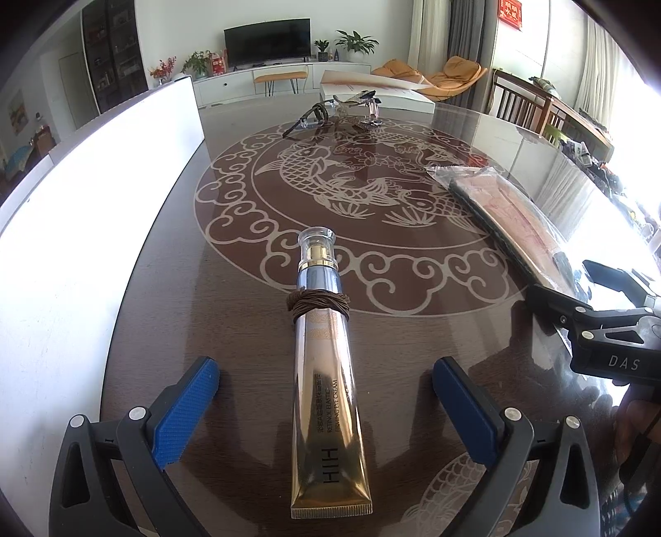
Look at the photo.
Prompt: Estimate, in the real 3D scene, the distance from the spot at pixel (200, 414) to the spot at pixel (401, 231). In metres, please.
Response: 0.160 m

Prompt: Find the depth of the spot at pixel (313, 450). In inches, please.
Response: 2.9 in

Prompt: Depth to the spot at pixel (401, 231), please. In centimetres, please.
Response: 16.8 cm

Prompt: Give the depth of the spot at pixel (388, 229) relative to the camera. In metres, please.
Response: 0.168 m

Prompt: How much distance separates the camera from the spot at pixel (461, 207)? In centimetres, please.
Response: 18.7 cm

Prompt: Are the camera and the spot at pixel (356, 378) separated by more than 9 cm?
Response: yes

